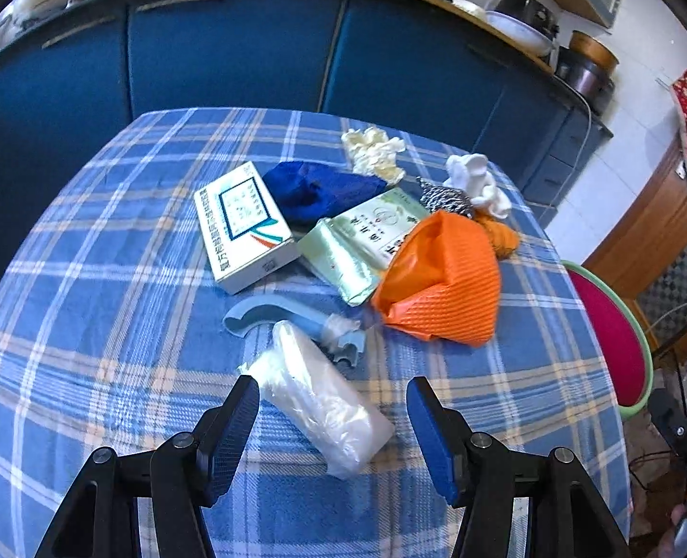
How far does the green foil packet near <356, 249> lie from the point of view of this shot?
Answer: Estimated at 17.6 cm.
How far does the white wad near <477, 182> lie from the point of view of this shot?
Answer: Estimated at 22.8 cm.
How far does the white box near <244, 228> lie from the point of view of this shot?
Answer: Estimated at 16.6 cm.
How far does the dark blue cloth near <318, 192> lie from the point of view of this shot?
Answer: Estimated at 19.8 cm.
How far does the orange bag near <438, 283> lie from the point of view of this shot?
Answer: Estimated at 14.9 cm.
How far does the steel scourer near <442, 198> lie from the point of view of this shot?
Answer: Estimated at 21.7 cm.
